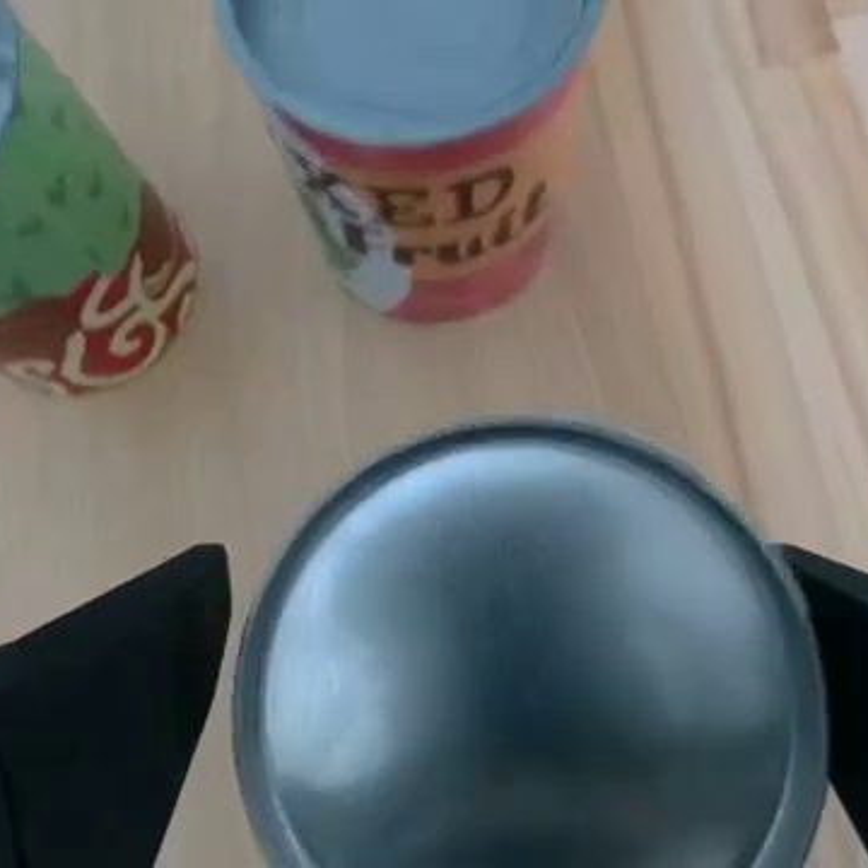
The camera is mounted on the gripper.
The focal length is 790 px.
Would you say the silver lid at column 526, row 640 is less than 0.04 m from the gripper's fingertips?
yes
